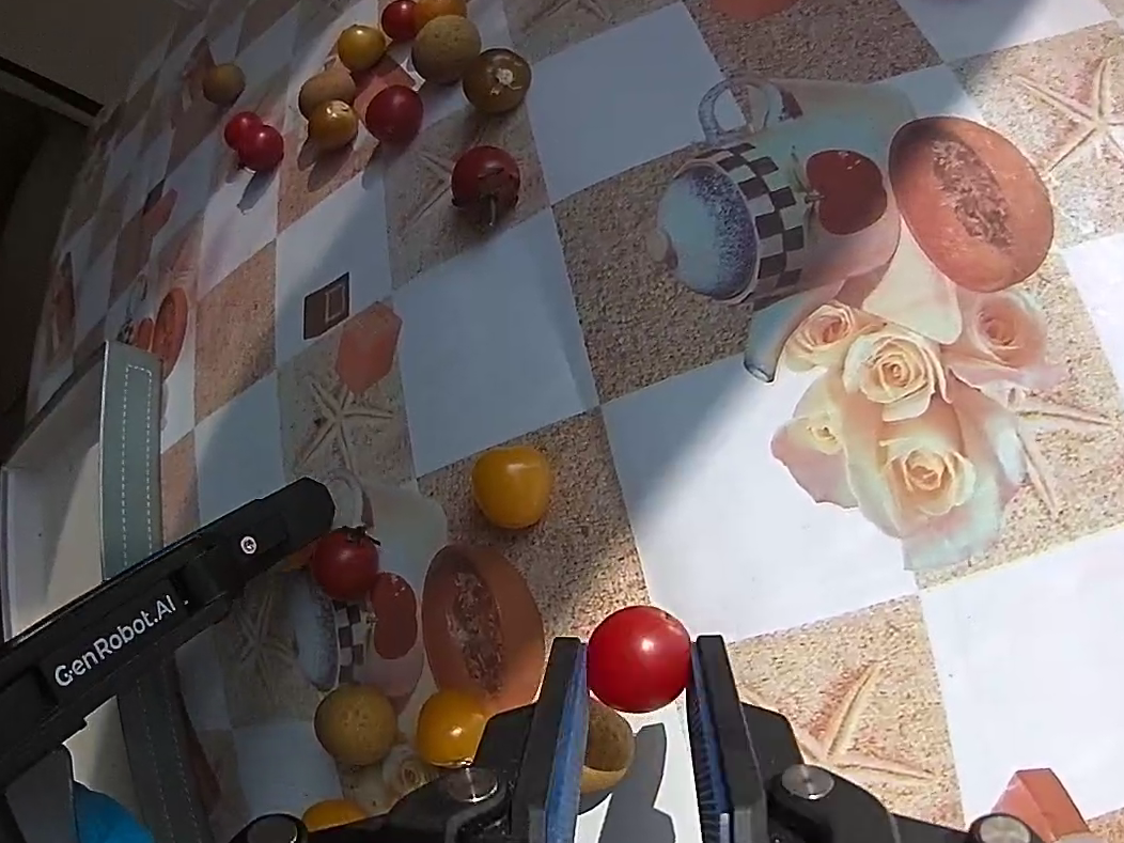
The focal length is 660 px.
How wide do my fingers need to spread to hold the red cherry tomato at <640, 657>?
18 mm
